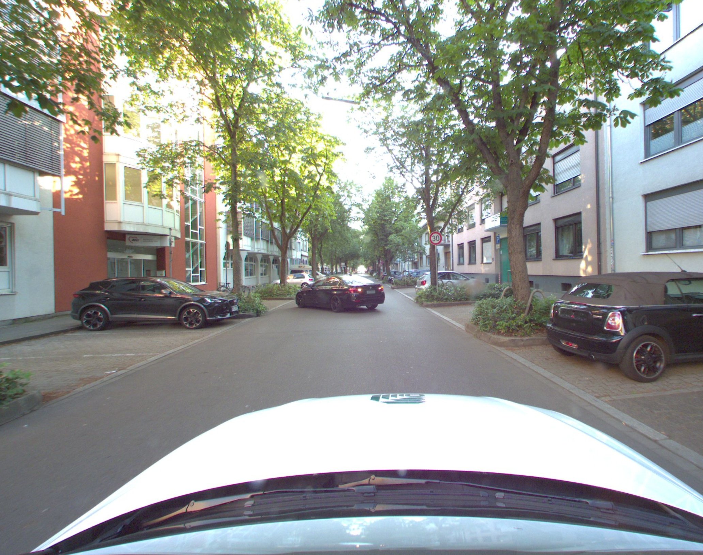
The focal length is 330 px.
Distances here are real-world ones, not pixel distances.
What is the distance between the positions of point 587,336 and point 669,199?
8312mm

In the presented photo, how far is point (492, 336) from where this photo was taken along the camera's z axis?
658cm

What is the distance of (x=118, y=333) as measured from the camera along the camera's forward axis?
396 inches

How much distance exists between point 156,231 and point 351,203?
1843cm

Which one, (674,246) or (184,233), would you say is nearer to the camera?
(674,246)

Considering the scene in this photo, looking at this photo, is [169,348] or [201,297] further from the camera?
[201,297]

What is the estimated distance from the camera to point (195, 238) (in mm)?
26033

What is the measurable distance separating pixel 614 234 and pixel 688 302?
8.47m

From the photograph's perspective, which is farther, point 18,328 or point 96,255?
point 96,255

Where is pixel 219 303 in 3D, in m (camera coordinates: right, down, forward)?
(-3.88, 0.77, 10.62)

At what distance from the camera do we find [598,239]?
38.4 ft

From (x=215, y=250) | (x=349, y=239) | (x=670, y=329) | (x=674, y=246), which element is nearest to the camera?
(x=670, y=329)

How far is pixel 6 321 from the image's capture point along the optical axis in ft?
36.9

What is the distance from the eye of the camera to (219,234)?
26.2 meters

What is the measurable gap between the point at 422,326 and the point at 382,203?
32.3m

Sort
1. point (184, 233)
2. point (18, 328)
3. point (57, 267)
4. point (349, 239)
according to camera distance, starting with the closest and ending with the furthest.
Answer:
point (18, 328) → point (57, 267) → point (184, 233) → point (349, 239)

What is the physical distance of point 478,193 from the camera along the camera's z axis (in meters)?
12.9

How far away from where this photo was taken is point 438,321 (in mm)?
9761

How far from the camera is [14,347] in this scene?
8473 mm

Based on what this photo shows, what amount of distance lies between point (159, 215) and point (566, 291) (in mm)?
17368

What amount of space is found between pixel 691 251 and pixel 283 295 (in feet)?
59.4

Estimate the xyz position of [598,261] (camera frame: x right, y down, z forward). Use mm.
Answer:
(9652, -585, 11720)

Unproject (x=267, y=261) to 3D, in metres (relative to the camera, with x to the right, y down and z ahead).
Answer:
(-9.35, -1.88, 39.99)
